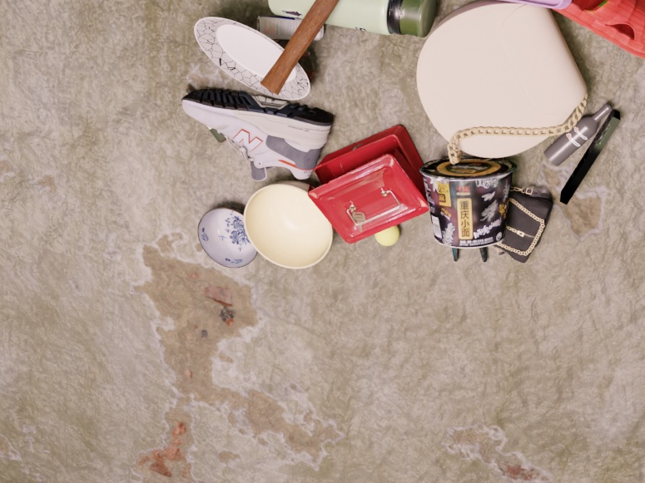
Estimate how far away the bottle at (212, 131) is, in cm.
123.9
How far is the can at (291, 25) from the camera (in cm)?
111.5
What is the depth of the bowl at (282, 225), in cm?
124.4
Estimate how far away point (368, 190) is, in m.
1.124
